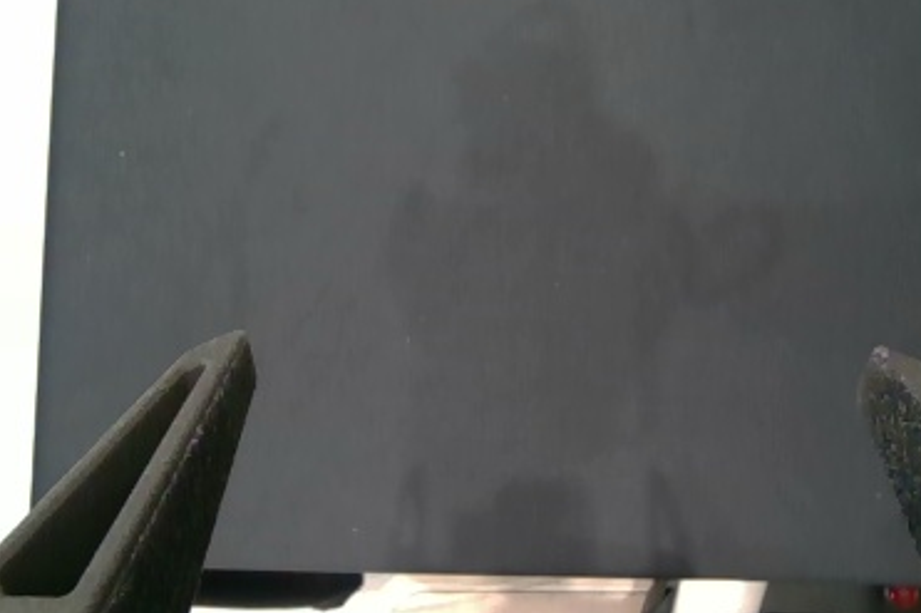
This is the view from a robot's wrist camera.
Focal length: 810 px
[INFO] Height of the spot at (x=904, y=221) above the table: 0 millimeters
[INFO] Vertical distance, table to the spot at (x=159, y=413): 256 millimeters
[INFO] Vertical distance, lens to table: 355 millimeters
